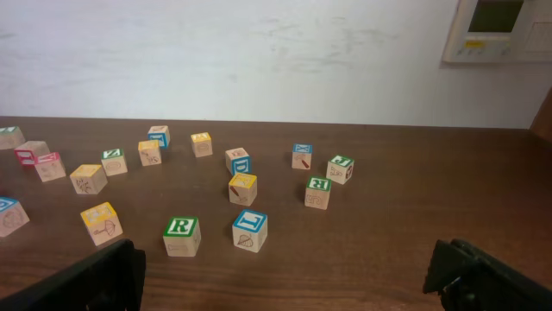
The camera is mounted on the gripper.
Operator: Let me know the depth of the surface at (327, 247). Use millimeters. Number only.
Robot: 328
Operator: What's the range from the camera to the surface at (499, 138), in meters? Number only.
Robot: 0.599
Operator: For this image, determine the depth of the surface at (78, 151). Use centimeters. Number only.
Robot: 50.7
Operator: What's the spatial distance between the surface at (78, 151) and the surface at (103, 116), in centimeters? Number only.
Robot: 16.2
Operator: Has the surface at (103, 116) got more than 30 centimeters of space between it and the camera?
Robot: Yes.
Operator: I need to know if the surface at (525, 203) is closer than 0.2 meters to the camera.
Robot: No.
